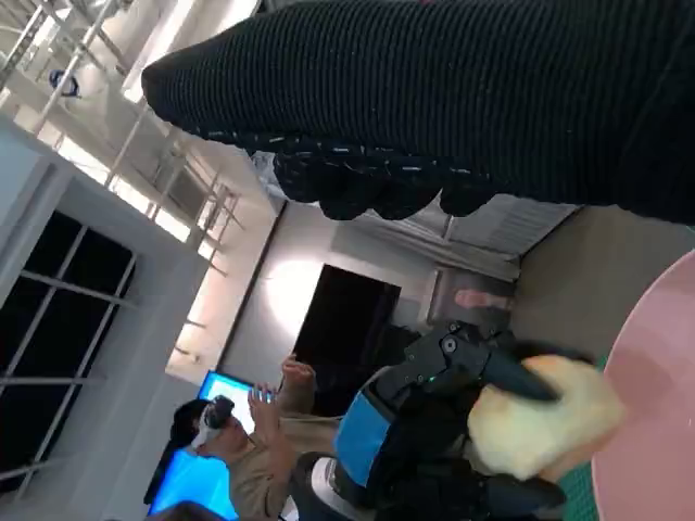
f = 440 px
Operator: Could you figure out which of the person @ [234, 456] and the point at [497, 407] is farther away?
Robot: The person @ [234, 456] is further away.
